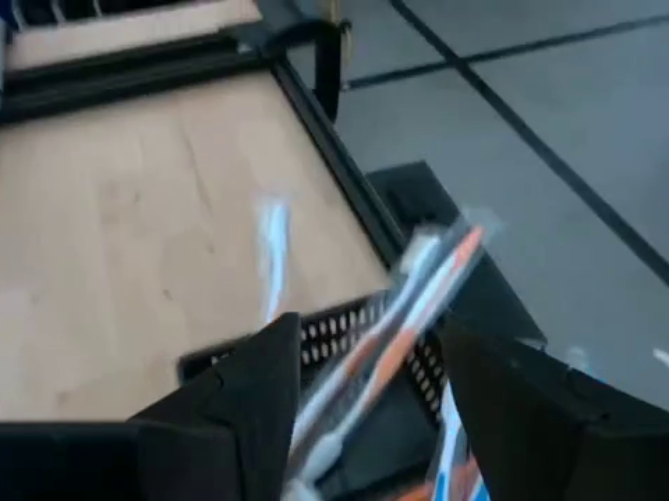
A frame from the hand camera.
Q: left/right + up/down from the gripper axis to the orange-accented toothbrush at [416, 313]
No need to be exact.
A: In the tool frame, pointing the fingers straight at the orange-accented toothbrush at [416, 313] calls for a shift of 4 centimetres right and 7 centimetres down.
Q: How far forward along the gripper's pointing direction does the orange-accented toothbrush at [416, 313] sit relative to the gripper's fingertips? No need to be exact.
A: Only counting the approach direction, the orange-accented toothbrush at [416, 313] is forward of the fingertip plane by 15 centimetres.
